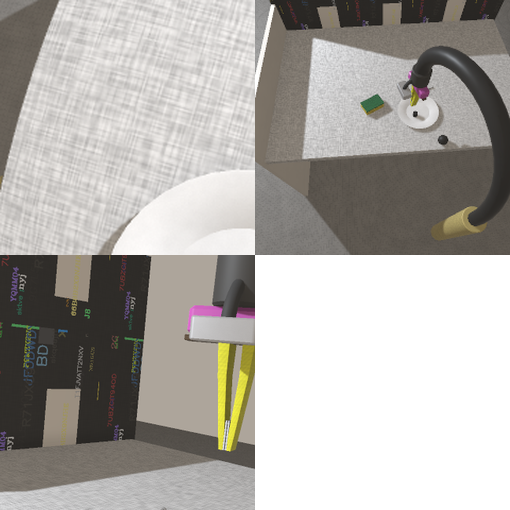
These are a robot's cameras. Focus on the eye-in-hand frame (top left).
From point (88,68), how far is point (183,6) in cm? Round it. Digits only.
Answer:
8
I need to know if point (88,68) is closer than 20 centimetres to the camera. (yes/no)
Answer:
no
i need the depth for point (183,6)
(Unit: cm) Round it. Digits only.
Answer:
25
Less than 10 centimetres between the lens and point (216,77)? (yes/no)
Answer:
no
Give me the range from the camera to point (210,112). (Unit: cm) Round it. Digits only.
Answer:
24
